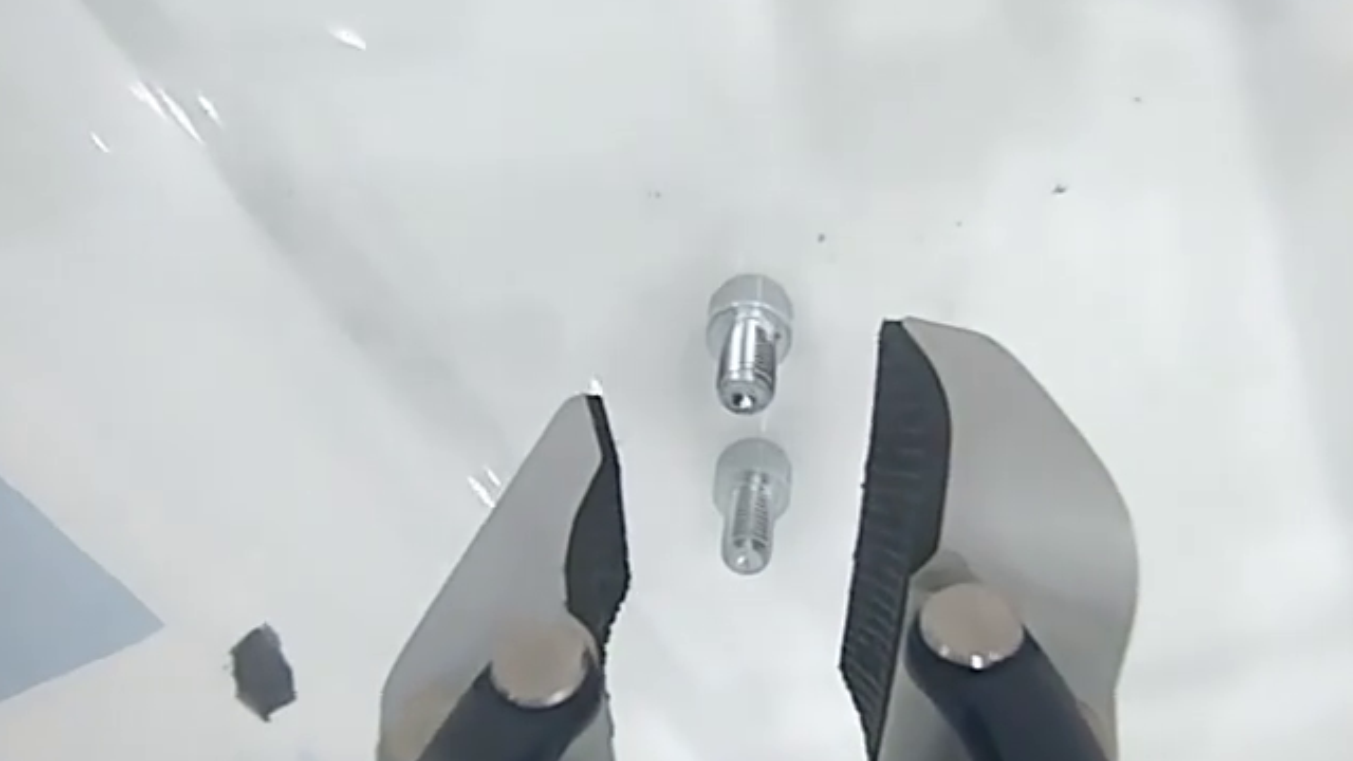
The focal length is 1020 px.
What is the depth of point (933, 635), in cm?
8.5
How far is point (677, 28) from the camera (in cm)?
13.3
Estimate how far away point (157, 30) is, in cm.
13.6
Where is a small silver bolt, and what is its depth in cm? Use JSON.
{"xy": [753, 320], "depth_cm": 15.2}
